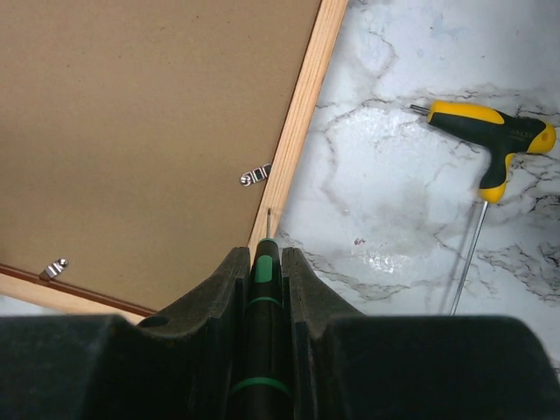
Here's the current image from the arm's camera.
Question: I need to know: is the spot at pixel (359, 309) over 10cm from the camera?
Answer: Yes.

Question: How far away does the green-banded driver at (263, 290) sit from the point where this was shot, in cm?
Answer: 11.9cm, roughly.

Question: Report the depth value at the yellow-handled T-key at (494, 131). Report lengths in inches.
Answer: Close to 8.0in.

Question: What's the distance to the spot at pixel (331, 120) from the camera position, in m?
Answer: 0.219m, roughly.

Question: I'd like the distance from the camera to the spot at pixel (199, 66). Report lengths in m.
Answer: Depth: 0.207m.

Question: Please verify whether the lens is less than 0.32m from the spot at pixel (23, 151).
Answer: Yes.

